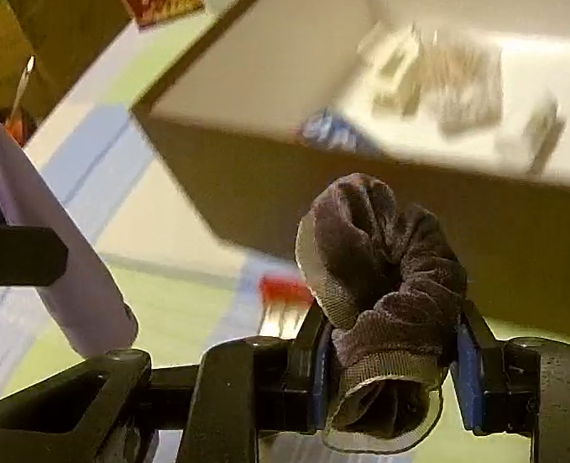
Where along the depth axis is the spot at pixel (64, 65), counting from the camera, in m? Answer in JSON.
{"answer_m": 1.265}
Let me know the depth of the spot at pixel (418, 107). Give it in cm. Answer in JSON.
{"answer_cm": 43.5}
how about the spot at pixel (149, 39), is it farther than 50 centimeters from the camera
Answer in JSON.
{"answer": true}
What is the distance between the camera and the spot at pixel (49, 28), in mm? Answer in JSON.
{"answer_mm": 1222}
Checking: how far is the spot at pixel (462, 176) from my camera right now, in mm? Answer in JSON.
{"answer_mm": 229}
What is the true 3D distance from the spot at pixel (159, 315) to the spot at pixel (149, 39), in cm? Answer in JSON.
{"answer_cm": 40.0}
